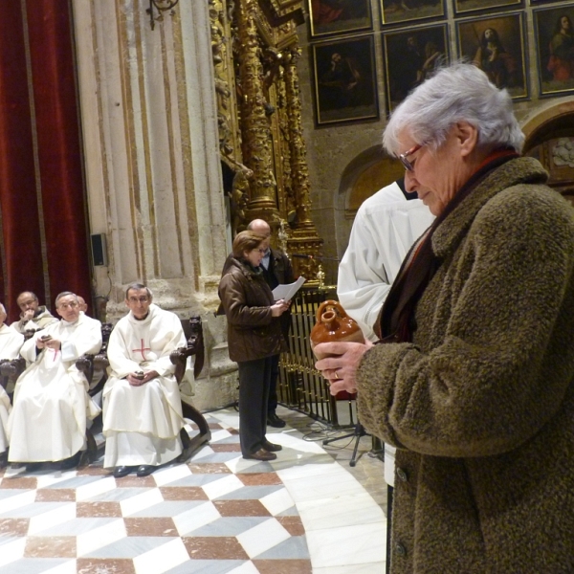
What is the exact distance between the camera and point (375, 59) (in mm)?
14125

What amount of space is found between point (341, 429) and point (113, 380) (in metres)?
1.99

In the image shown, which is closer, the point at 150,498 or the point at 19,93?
the point at 150,498

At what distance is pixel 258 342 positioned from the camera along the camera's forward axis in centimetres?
484

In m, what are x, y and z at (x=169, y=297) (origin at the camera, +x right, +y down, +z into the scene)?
(-1.17, 0.10, 6.55)

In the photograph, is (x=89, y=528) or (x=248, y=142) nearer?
(x=89, y=528)

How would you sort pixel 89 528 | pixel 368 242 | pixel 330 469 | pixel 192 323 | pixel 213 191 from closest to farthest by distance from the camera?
1. pixel 368 242
2. pixel 89 528
3. pixel 330 469
4. pixel 192 323
5. pixel 213 191

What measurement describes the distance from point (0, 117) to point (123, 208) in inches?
71.5

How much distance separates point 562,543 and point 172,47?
6388mm

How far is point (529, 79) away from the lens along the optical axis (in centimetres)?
1402

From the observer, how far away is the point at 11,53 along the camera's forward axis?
23.0ft

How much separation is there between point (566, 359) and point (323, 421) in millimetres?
5039

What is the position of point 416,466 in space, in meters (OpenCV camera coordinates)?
(0.24, 0.34, 1.23)

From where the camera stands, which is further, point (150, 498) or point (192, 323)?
point (192, 323)

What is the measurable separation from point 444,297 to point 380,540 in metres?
2.50

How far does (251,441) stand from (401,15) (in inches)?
465

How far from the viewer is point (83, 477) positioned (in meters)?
4.73

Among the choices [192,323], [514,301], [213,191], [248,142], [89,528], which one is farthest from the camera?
[248,142]

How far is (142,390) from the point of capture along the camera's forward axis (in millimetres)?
4926

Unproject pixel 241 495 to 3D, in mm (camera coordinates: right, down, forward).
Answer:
(-286, 1309, 4117)

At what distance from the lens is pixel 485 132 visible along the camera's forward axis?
1.24 m

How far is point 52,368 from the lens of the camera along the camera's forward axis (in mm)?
5273

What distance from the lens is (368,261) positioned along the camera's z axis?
7.11 ft
